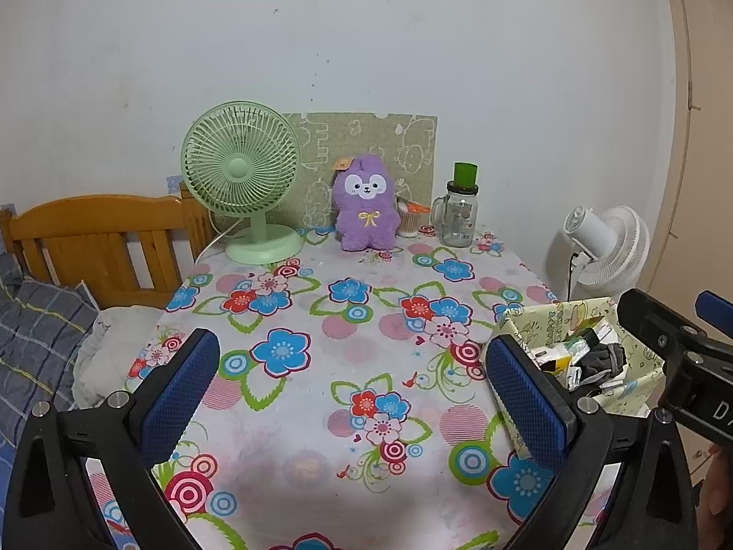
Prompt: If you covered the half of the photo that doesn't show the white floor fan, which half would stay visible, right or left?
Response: right

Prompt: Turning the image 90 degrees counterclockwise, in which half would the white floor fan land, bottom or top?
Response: top

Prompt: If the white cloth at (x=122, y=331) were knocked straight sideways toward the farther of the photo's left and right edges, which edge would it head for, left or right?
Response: right

